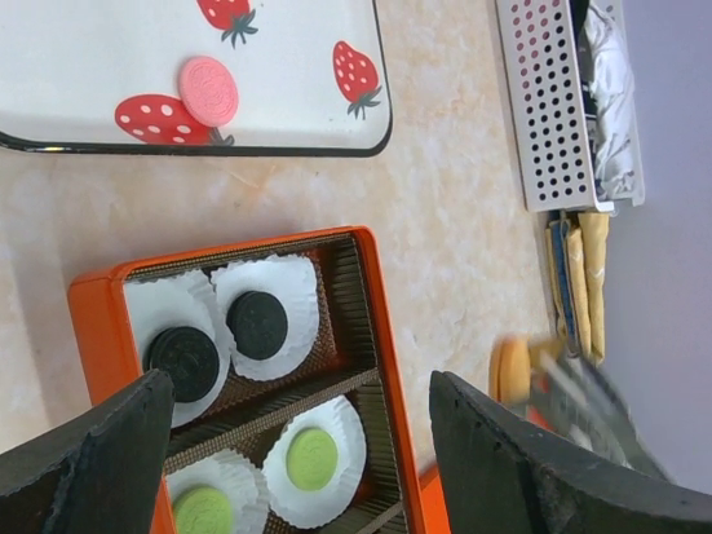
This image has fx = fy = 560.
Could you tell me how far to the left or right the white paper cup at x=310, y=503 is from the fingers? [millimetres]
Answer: Right 8 mm.
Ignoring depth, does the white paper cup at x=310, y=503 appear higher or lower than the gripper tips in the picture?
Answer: Lower.
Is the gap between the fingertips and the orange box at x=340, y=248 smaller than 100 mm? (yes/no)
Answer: No.
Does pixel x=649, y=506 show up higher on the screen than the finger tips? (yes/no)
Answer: No.
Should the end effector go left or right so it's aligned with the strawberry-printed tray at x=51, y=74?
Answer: Left.
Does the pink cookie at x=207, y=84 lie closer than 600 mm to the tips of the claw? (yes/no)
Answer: Yes.
